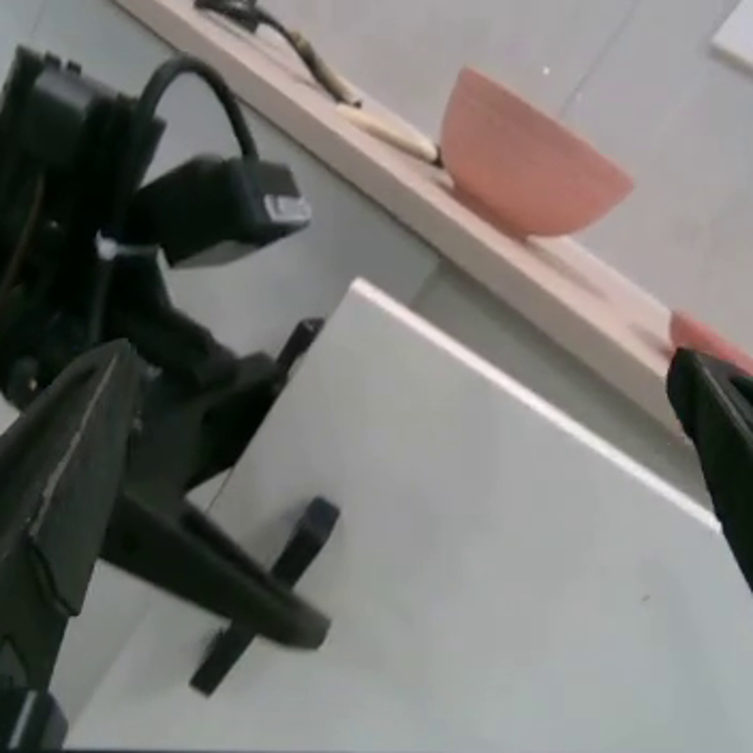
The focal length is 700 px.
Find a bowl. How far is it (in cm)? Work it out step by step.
Position in the image: (542, 185)
Opposite edges: (443, 119), (597, 219)
Size in pixels = sqrt((597 - 443)**2 + (219 - 119)**2) = 184 px
Actual size ~ 12.4 cm
Distance from the camera = focal length * actual size / size in pixels = 700 * 12.4 / 184 = 47.2 cm
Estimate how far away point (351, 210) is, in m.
0.408
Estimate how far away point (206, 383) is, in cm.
25.6
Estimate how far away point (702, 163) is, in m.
0.829
